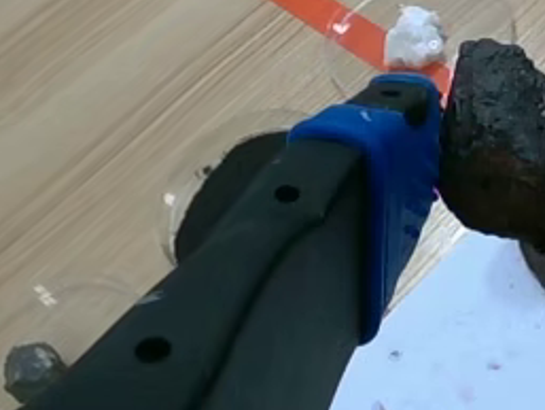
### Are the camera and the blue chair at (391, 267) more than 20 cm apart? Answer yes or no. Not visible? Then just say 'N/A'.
N/A

### From where this photo was taken, how far away is point (30, 266)? Use a full sentence.
The distance from the camera to point (30, 266) comes out to 40 cm.

### Find a dark mineral and give the pixel. Not visible? Then just say 'N/A'.
(507, 139)

### At what distance from the camera does point (539, 217) appear? Use a full sentence.
The depth at point (539, 217) is 13 cm.

